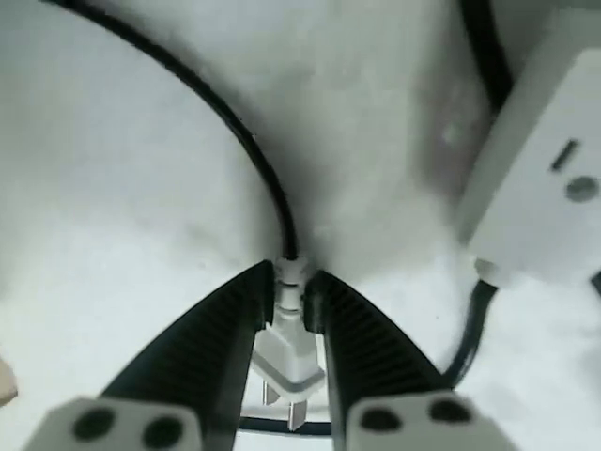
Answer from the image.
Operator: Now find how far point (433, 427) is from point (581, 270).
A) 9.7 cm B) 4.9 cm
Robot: B
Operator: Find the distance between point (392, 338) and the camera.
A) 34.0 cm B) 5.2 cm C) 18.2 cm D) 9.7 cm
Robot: D
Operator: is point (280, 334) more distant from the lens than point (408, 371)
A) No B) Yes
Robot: B
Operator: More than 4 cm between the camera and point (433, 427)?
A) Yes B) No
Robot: A
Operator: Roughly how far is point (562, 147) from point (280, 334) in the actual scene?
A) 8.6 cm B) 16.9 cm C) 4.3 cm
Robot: A
